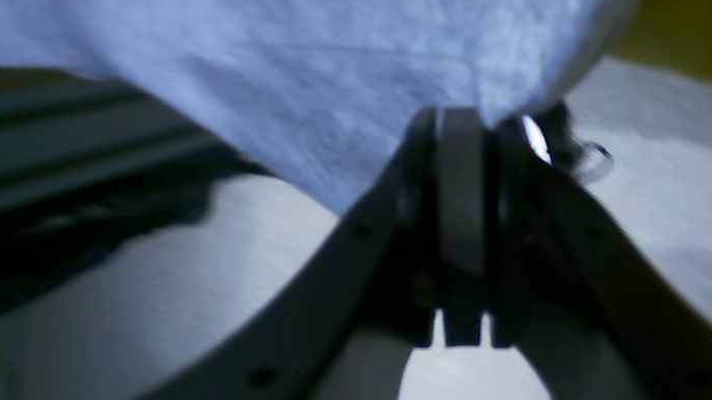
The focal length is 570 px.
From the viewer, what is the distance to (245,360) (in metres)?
0.065

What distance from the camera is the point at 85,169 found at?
405 millimetres

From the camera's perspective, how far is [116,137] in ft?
1.371

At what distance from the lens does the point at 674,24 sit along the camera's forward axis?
0.430 ft

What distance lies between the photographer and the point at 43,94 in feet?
1.257

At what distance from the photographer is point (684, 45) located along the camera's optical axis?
0.131 meters

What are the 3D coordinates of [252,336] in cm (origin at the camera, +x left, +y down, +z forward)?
(1.1, 1.5, 6.8)

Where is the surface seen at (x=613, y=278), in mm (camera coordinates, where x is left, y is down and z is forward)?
(-34, 10, 69)

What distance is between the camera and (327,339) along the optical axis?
66mm

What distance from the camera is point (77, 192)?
0.407 m

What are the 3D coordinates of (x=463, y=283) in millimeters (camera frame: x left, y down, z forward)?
(-19, 14, 96)

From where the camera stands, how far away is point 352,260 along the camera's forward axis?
0.264ft
